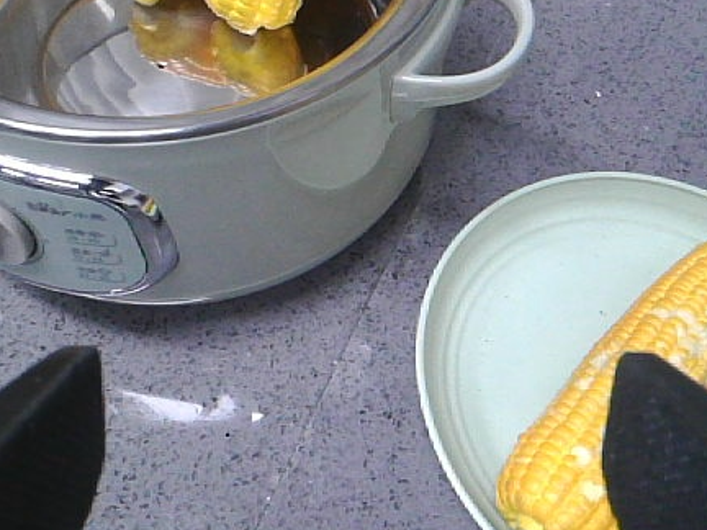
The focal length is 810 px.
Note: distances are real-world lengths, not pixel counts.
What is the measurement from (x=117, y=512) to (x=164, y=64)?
0.206 metres

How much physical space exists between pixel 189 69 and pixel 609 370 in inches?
9.41

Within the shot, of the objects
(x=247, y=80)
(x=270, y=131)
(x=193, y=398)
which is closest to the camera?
(x=270, y=131)

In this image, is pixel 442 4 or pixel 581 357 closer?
pixel 442 4

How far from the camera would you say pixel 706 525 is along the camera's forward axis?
0.094 metres

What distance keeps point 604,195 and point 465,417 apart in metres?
0.129

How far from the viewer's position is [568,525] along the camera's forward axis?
11.33 inches

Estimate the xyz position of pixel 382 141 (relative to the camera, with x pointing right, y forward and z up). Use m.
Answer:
(0.011, 0.312, 0.048)

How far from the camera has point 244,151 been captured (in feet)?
0.869

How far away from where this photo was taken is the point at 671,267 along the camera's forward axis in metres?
0.351

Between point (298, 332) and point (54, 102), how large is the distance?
0.156 meters

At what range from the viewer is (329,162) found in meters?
0.293

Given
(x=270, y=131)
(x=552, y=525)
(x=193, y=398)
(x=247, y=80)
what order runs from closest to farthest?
(x=270, y=131) < (x=552, y=525) < (x=193, y=398) < (x=247, y=80)

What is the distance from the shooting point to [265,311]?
0.372m

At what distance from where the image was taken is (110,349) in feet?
1.183

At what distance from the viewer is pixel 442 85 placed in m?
0.280

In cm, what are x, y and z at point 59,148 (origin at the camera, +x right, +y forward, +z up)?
(-9.2, 25.3, 3.7)

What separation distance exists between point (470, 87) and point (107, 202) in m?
0.130

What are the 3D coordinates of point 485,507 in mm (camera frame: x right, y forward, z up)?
(50, 313, -91)

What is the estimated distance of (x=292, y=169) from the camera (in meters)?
0.283

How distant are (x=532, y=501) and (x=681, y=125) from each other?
245mm

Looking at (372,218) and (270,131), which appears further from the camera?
(372,218)
